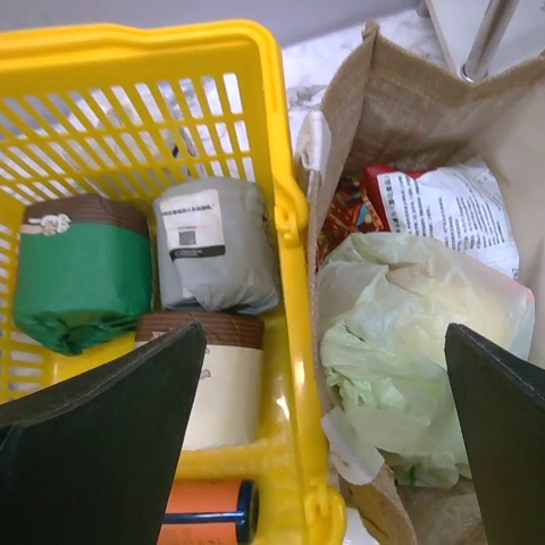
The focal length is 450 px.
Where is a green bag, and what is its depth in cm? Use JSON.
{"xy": [83, 267], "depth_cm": 38.5}
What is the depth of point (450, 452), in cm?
31.9
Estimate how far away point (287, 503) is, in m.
0.421
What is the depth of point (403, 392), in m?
0.270
